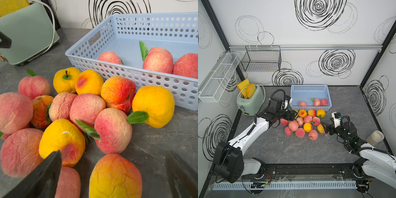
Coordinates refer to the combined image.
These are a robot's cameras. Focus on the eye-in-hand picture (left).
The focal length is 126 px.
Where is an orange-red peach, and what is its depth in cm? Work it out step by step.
Position in the image: (115, 177)
Opposite edges: (90, 175), (141, 175)
Size in the image = 141 - 90 = 51 px
True size ~ 6.3 cm
Depth = focal length * true size / size in the image = 126 * 6.3 / 51 = 15.6 cm
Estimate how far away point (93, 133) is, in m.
0.20
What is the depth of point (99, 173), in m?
0.15
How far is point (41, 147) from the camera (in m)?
0.19
